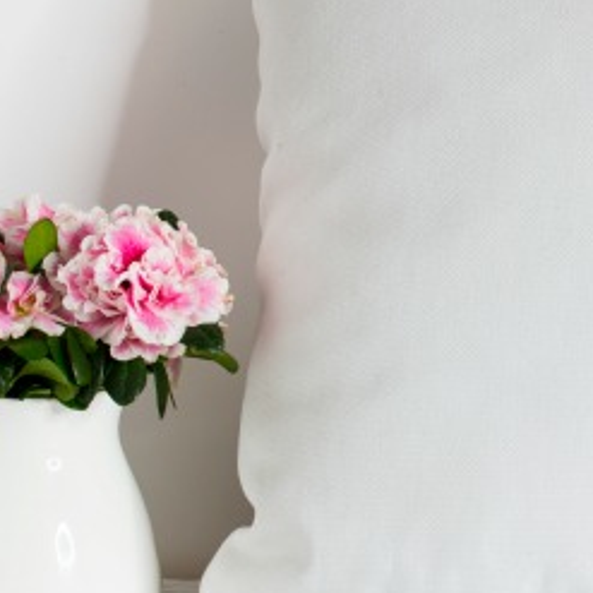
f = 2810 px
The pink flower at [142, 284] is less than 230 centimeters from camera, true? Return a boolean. True
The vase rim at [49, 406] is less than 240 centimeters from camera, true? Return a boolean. True
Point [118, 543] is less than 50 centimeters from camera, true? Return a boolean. False
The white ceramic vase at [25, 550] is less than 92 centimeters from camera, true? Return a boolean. False
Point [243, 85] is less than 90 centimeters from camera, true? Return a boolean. False
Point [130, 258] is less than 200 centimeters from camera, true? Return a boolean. True
